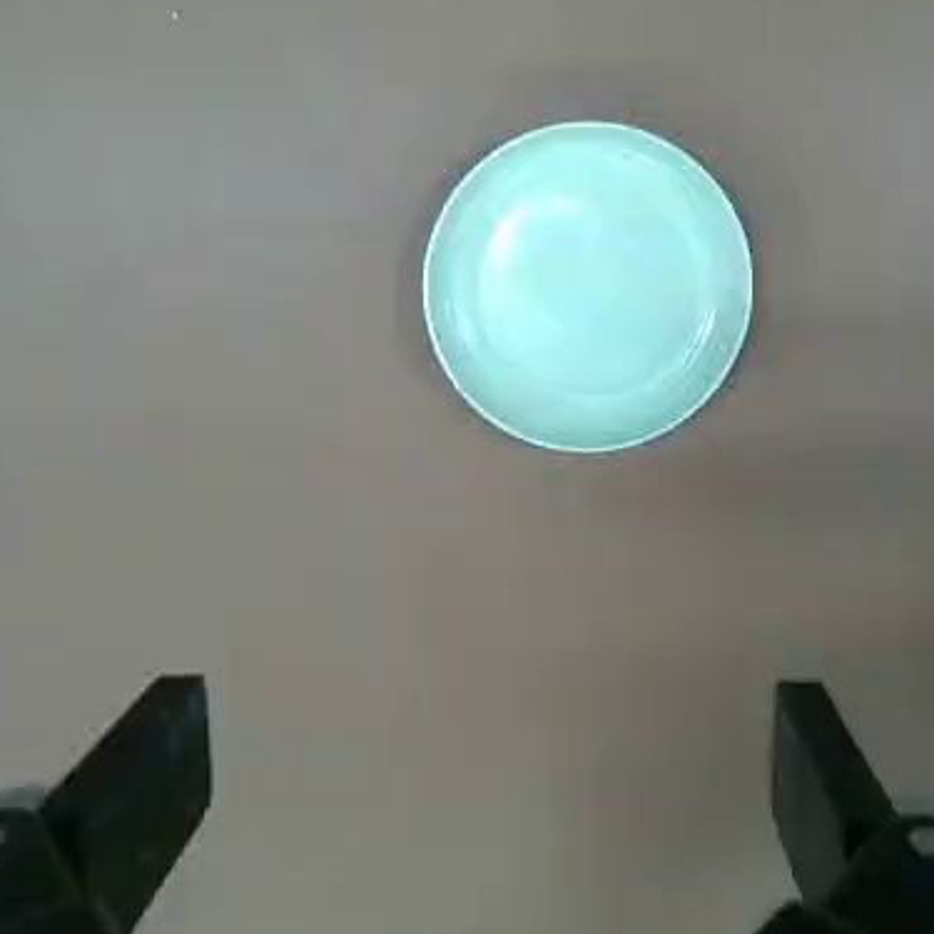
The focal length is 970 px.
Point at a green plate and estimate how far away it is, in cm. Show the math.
Pixel: (589, 267)
Edge pixels: (587, 123), (587, 452)
Size in the image = 452 - 123 = 329 px
Physical size ≈ 20.0 cm
Distance from the camera = focal length * physical size / size in the image = 970 * 20.0 / 329 = 59.0 cm
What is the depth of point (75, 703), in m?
0.644
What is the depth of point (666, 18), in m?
0.587
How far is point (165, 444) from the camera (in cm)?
62.0
